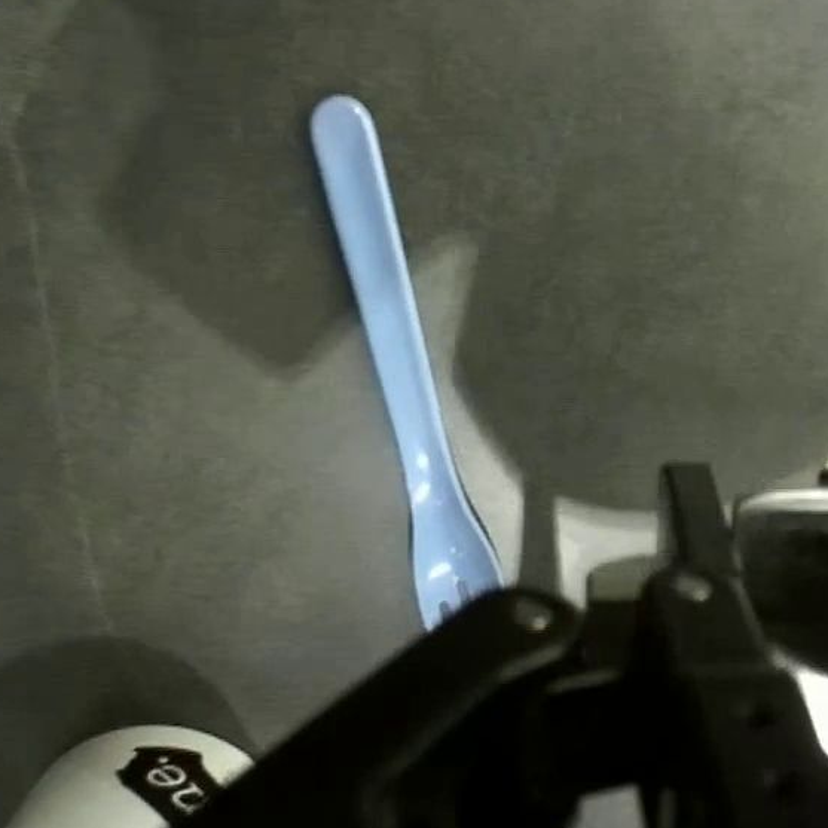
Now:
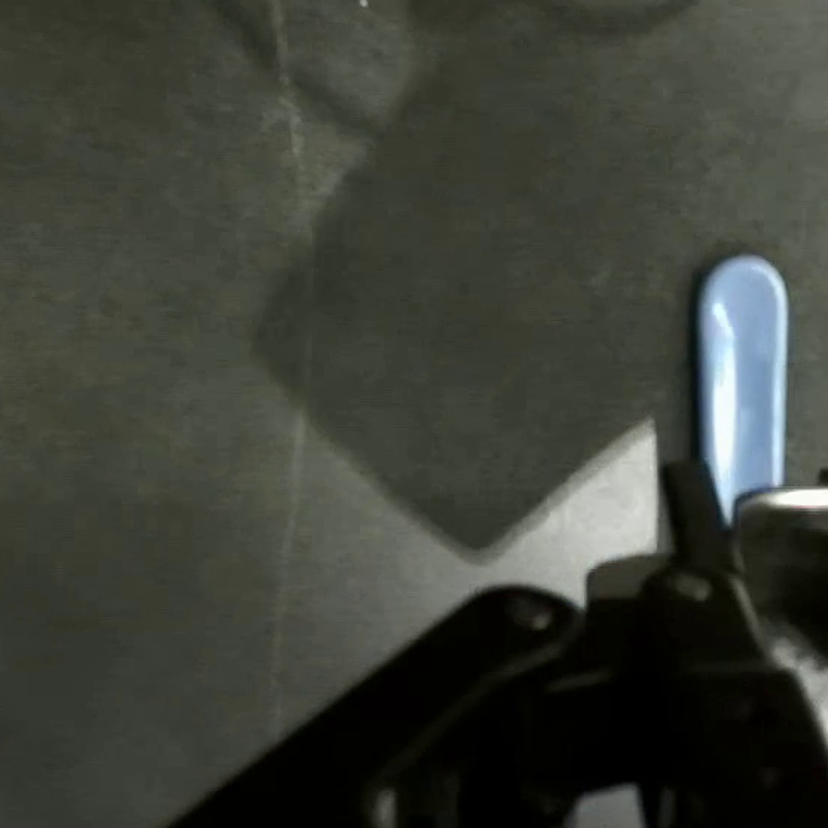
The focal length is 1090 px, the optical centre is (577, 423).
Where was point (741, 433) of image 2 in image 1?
[366, 232]
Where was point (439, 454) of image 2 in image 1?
[152, 291]
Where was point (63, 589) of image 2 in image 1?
out of view
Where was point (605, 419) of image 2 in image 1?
[269, 239]
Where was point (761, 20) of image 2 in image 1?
out of view
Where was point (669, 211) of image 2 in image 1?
[273, 75]
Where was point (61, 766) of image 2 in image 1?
out of view
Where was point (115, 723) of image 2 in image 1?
out of view
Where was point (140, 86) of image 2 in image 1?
out of view
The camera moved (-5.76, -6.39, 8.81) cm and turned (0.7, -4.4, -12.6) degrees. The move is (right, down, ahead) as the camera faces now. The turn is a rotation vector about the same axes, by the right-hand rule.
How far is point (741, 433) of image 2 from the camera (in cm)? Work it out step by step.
Match in image 1: (366, 232)
Lens distortion: small
Without the rotation = (366, 232) rotated by (-0.7, 4.4, 12.6) degrees = (496, 216)
Disparity in x = 496 - 741 = -245 px
Pixels from centre = 496 - 577 = -81 px
Depth = (focal length * move right - pixels from centre * move ahead) / disparity = (1090 * (-5.76) - (-81) * 8.81) / (-245) = (-6278.4 - (-713.61)) / (-245) = -5564.79 / (-245) = 22.7 cm
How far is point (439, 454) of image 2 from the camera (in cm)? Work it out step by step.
Match in image 1: (152, 291)
Lens distortion: small
Without the rotation = (152, 291) rotated by (-0.7, 4.4, 12.6) degrees = (282, 229)
Disparity in y = 229 - 454 = -225 px
Pixels from centre = 229 - 423 = -194 px
Depth = (focal length * move down - pixels from centre * move ahead) / disparity = (1090 * (-6.39) - (-194) * 8.81) / (-225) = (-6965.1 - (-1709.14)) / (-225) = -5255.96 / (-225) = 23.4 cm
